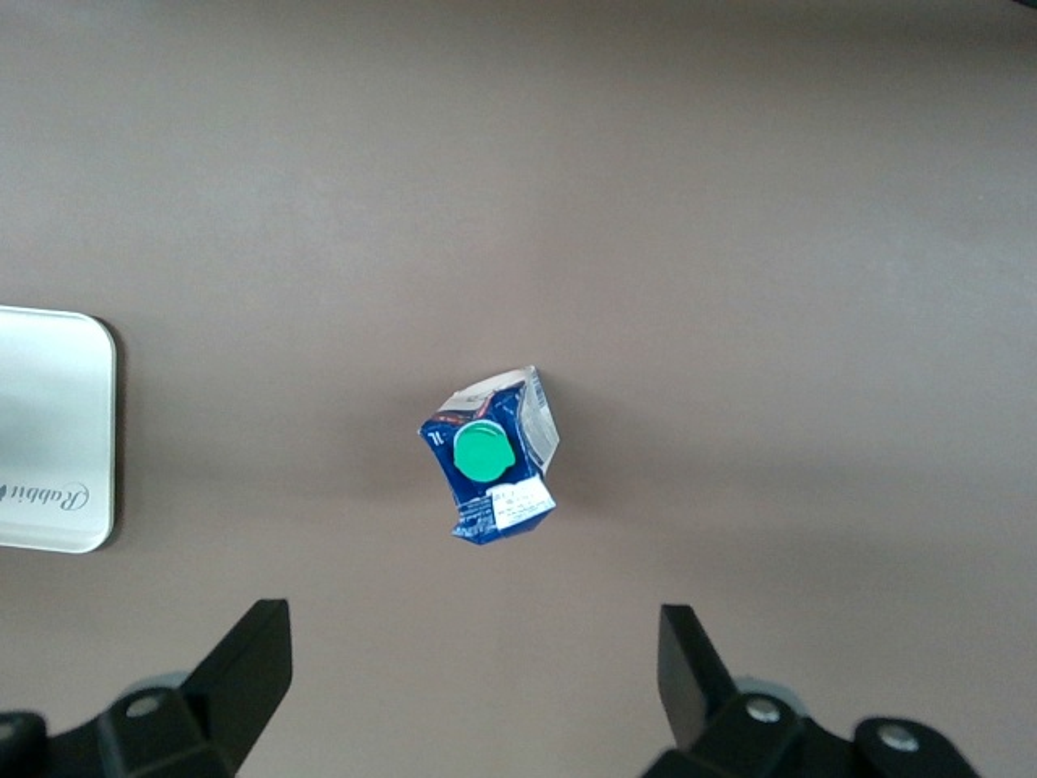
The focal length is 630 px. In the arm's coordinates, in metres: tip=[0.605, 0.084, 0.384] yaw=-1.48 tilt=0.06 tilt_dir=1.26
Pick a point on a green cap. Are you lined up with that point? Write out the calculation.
Green cap: at (483, 454)
Where the gripper would land: (520, 468)
Offset right in the image ≈ -0.019 m
Offset up in the image ≈ 0.009 m
Image right, in the arm's axes = (cos(yaw), sin(yaw)) = (cos(-1.48), sin(-1.48)) = (0.091, -0.996)
Image up, in the arm's axes = (-sin(yaw), cos(yaw)) = (0.996, 0.091)
Move = offset right × image right + offset up × image up = -0.019 × (0.091, -0.996) + 0.009 × (0.996, 0.091) = (0.007, 0.020) m
New position = tip + move = (0.605, 0.084) + (0.007, 0.020) = (0.612, 0.104) m
Length of the move = √(0.007² + 0.020²) = 0.021 m
Lined up (within 0.02 m)? 0.021 ≥ 0.02, so no
